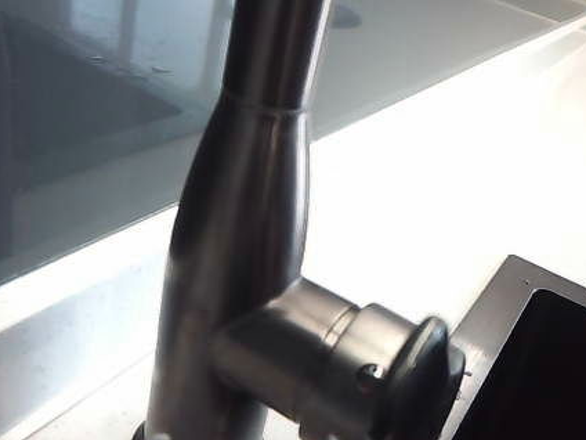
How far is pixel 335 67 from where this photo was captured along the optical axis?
374 mm

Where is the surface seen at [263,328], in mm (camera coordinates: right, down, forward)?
(-8, 30, 176)

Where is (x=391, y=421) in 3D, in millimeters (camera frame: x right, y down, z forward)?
(24, 49, 154)

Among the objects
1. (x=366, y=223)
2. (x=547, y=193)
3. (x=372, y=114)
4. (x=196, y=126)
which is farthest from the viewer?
(x=547, y=193)

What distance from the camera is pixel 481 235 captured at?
0.422m

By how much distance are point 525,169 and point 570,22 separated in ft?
1.452

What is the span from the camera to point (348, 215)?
1.342 ft

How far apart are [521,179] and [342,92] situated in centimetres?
20.8

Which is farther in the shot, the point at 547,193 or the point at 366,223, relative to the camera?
the point at 547,193

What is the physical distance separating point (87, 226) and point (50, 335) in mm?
45

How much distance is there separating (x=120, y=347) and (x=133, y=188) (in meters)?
0.065

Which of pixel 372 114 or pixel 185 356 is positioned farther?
pixel 372 114

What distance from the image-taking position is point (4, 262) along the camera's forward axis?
8.61 inches

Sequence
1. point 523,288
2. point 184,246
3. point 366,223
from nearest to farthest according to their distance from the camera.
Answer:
point 184,246 → point 523,288 → point 366,223

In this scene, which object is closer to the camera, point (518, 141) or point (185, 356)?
point (185, 356)

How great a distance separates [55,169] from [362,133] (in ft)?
0.730

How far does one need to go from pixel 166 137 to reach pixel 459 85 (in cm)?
34.2

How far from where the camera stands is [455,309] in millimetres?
343

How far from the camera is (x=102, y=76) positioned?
0.729ft

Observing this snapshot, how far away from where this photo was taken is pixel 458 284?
0.366m

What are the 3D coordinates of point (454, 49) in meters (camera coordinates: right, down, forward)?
(0.138, -0.147, 0.535)

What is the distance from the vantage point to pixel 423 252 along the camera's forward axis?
387 mm

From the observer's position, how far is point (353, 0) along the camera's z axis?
356 mm
